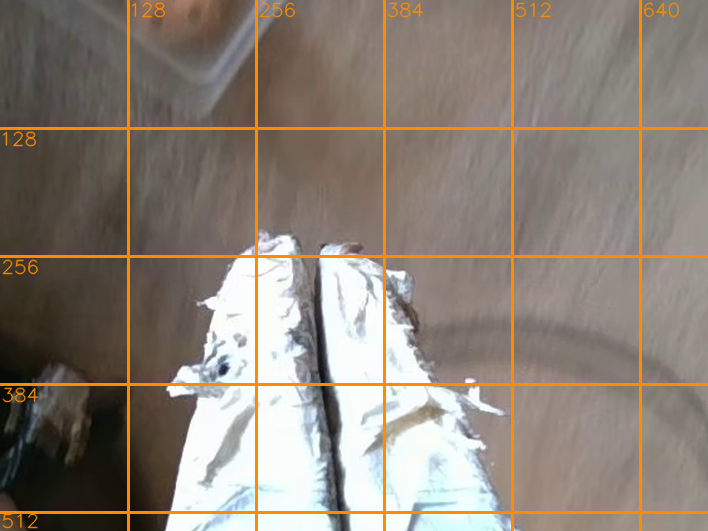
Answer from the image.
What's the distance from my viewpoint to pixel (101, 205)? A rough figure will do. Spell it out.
Twenty-one inches.

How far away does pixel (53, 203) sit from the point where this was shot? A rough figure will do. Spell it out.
Twenty-one inches.

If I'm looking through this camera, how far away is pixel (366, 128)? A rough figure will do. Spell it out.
Twenty-one inches.

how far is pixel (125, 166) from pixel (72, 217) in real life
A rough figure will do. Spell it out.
Two inches.

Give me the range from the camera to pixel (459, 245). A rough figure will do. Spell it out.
Twenty-three inches.

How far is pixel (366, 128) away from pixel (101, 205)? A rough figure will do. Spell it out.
Seven inches.

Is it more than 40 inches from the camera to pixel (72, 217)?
No.

